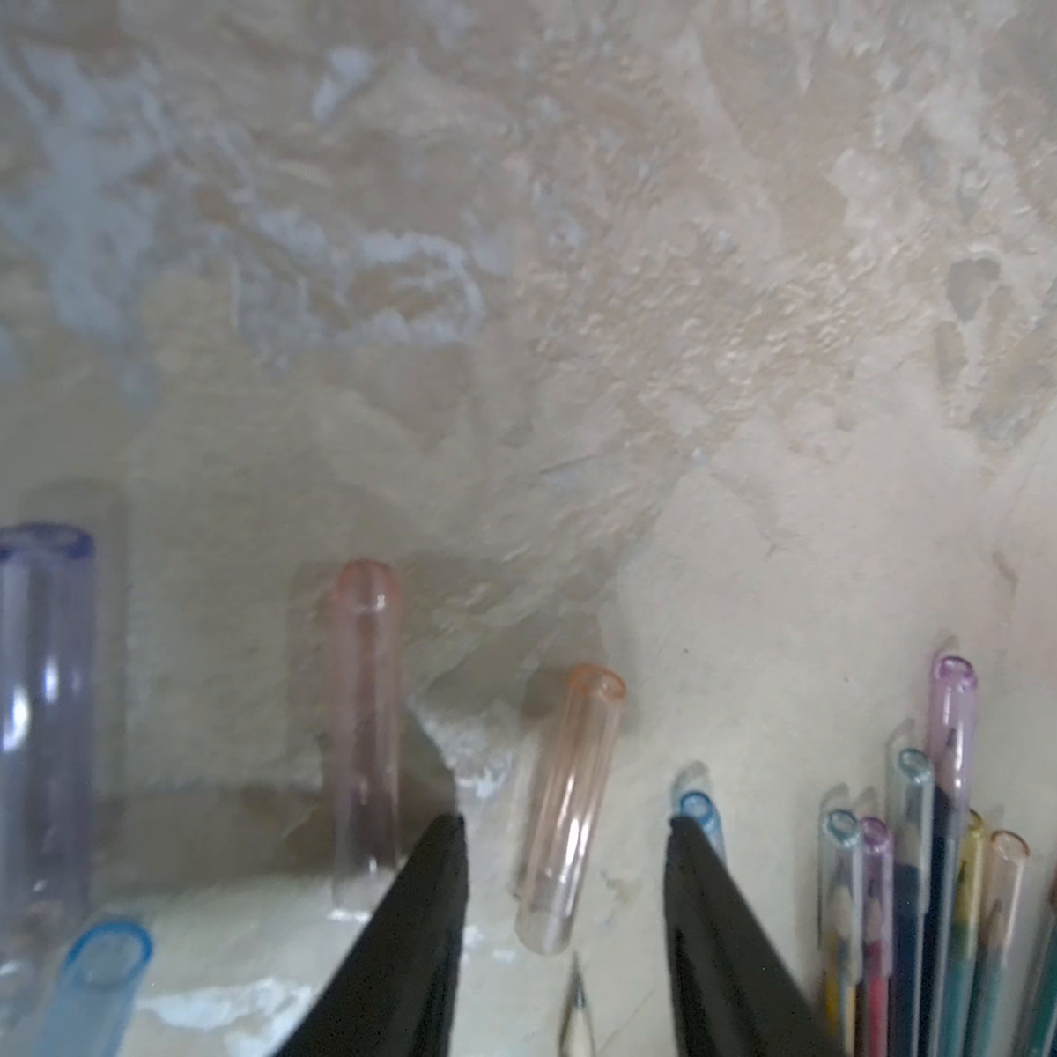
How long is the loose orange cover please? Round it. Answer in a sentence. Based on the photo, the length of the loose orange cover is estimated at 5 cm.
